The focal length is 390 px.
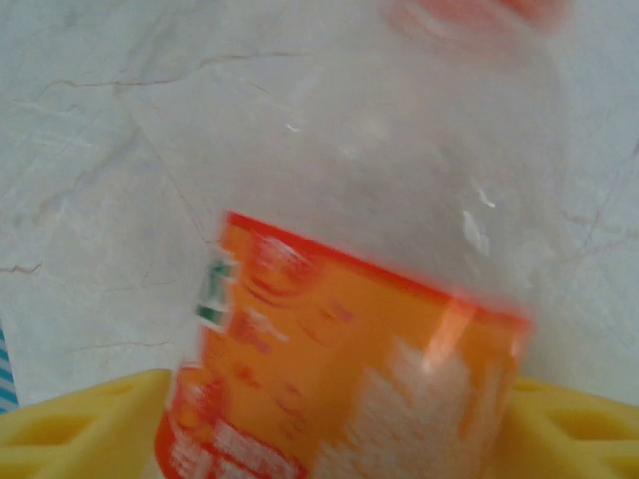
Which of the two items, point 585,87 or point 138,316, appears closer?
point 585,87

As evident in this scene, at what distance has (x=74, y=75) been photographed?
0.456 feet

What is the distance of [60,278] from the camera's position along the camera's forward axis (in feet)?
0.477

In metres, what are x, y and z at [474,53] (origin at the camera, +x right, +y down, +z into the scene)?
(0.038, -0.044, 0.091)

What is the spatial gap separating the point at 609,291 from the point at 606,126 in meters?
0.036

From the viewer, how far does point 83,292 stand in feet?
0.463

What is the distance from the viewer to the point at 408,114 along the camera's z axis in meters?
0.097

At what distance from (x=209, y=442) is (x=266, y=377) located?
15 millimetres

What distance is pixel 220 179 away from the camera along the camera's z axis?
11.8 centimetres

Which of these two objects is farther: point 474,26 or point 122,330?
point 122,330

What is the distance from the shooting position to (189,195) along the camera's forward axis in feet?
0.402

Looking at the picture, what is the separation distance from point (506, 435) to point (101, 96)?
0.500ft

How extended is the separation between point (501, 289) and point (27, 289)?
0.168 m

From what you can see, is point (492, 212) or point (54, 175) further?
point (54, 175)

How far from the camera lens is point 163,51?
0.124 meters

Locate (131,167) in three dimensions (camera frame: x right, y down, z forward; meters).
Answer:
(-0.061, -0.025, 0.131)

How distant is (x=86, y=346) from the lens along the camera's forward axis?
0.142m

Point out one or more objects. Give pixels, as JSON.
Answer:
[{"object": "orange bottle", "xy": [349, 330]}]
